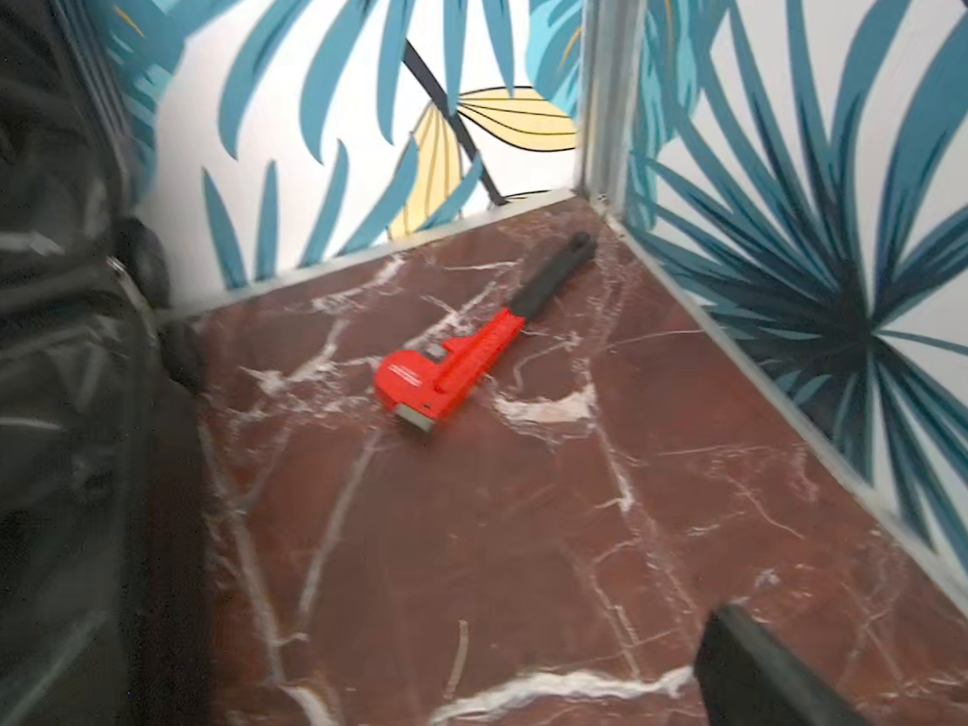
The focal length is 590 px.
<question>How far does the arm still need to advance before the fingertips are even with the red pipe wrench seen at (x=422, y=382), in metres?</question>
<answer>0.262 metres</answer>
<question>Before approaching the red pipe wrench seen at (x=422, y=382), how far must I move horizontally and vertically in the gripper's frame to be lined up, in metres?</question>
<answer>0.008 metres right, 0.129 metres down</answer>
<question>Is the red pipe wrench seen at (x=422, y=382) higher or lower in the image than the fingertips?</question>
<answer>higher</answer>
